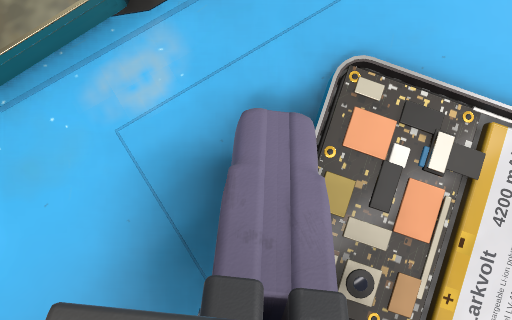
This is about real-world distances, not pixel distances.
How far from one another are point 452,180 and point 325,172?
3.7 centimetres

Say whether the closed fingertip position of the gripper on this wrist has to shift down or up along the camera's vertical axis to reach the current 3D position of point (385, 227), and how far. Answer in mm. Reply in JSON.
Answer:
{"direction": "down", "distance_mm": 26}

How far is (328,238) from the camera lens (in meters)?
0.095

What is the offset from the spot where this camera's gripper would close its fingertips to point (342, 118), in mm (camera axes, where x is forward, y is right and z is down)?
(3, 20, -4)

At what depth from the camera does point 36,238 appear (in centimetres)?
13.1

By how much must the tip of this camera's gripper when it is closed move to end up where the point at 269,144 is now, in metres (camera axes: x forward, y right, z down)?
(-0.016, -0.002, 0.004)

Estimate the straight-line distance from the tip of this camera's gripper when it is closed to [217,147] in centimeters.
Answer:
1.8

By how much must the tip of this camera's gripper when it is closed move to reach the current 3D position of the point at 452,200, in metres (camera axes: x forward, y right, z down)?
(0.003, 0.051, 0.019)

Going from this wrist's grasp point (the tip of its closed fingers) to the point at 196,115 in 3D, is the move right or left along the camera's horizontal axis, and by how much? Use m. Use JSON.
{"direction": "left", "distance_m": 0.022}

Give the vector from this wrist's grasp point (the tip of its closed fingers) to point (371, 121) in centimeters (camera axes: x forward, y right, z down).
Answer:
(0.3, 2.8, -0.4)

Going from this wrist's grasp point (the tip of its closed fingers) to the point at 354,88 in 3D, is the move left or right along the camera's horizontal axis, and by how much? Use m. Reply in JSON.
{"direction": "right", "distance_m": 0.023}

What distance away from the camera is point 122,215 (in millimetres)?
133

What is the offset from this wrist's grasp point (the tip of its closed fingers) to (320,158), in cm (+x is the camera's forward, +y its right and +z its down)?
(0.2, 1.3, 0.7)

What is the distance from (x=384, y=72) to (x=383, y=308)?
6.7 centimetres

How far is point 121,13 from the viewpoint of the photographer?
13.7cm

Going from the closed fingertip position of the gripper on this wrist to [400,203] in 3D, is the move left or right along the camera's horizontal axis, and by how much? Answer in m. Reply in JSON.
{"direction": "right", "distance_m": 0.036}

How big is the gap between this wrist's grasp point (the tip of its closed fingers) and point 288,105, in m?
0.013

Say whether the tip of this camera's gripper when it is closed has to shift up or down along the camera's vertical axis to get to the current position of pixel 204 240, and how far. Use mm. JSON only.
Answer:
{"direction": "down", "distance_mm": 30}

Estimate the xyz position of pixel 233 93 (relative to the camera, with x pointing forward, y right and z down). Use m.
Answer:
(0.138, -0.007, -0.020)
